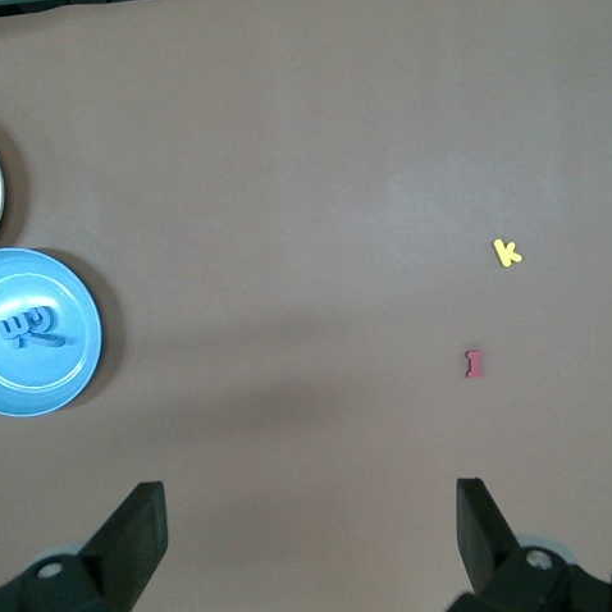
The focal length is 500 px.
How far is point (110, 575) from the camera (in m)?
0.115
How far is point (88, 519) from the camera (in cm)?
61.5
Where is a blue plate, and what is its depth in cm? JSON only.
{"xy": [16, 323], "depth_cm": 58.5}
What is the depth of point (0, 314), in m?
0.592
